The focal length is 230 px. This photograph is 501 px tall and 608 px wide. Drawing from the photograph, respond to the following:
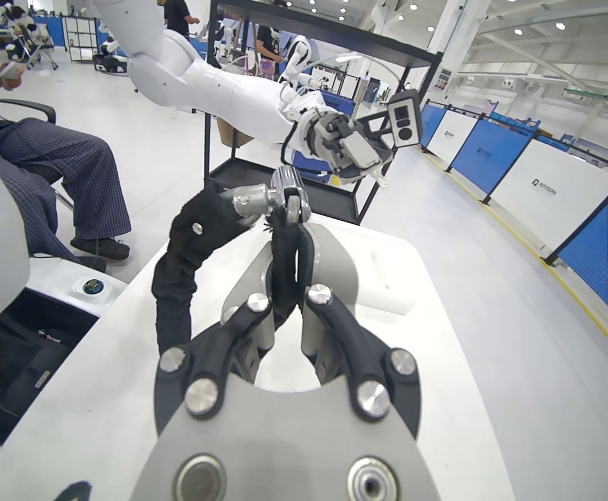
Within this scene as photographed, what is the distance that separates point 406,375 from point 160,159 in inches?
88.07

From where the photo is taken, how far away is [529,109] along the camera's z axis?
3.50m

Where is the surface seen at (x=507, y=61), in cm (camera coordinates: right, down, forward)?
(424.2, -364.9, 391.8)

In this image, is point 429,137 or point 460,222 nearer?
point 460,222

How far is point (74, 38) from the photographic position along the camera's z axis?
3.24 metres

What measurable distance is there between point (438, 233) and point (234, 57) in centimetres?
215.7

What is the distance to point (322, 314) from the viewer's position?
81 millimetres

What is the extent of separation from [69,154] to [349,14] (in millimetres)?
6704

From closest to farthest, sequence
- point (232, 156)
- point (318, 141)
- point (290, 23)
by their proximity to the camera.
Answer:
point (318, 141)
point (290, 23)
point (232, 156)

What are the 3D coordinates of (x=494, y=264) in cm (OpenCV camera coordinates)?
(181.8, 16.9, 194.5)

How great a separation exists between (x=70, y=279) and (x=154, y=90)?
0.53 m

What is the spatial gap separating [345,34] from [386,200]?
1871 millimetres

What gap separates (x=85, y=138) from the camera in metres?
0.73

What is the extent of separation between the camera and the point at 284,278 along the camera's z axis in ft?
0.36

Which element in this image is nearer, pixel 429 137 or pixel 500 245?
pixel 500 245

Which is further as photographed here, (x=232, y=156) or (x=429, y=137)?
(x=429, y=137)

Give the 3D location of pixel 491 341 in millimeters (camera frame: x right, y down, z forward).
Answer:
(1164, 566, 1251)

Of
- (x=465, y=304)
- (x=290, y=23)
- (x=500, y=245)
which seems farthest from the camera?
(x=500, y=245)

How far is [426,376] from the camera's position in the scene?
0.35m

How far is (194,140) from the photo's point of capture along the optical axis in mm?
2327

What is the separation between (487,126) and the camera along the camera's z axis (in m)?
3.28

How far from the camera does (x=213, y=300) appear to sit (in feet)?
1.22

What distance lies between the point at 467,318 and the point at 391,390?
5.628ft
